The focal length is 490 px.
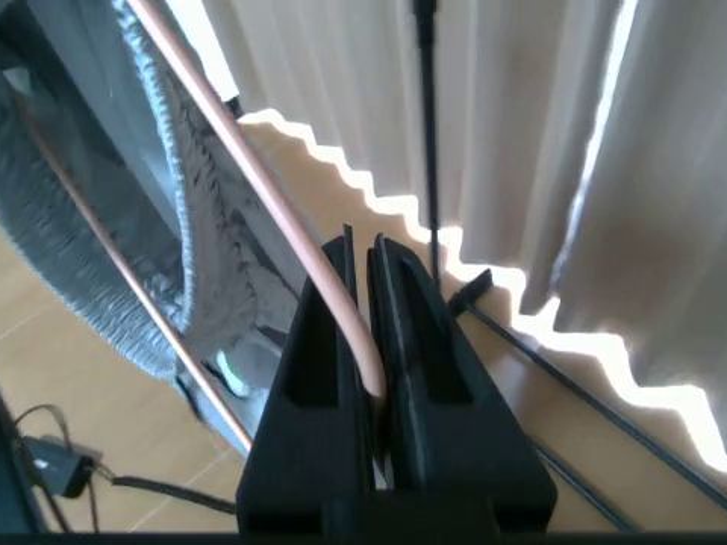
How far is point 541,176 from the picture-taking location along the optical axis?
2.869 feet

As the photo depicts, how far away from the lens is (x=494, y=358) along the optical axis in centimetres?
119.9

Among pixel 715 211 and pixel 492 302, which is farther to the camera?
pixel 492 302

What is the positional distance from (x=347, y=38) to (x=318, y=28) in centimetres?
9.2

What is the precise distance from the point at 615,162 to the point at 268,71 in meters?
1.15

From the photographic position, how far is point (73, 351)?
1527 mm

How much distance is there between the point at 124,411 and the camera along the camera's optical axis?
1364mm

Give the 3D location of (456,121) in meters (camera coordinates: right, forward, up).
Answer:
(0.181, 0.971, 0.294)

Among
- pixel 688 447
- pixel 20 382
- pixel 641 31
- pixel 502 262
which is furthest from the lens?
pixel 20 382

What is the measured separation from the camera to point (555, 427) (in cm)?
108.5

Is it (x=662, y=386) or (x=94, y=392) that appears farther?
(x=94, y=392)

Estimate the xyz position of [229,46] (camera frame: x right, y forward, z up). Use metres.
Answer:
(-0.447, 1.611, 0.759)

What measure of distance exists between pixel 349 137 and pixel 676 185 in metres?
0.94

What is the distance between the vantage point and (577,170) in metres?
0.81

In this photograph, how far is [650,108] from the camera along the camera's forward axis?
2.202 feet

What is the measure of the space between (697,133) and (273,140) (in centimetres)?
148.1

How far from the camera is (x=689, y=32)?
1.892 ft

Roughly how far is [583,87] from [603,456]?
74.5 centimetres

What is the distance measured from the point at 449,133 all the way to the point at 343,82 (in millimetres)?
389

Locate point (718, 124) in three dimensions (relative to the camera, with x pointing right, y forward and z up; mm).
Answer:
(418, 603, 174)

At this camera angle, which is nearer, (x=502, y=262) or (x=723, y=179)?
(x=723, y=179)

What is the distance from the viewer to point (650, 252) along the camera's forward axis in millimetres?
826

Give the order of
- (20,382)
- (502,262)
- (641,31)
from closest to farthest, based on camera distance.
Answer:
(641,31) → (502,262) → (20,382)
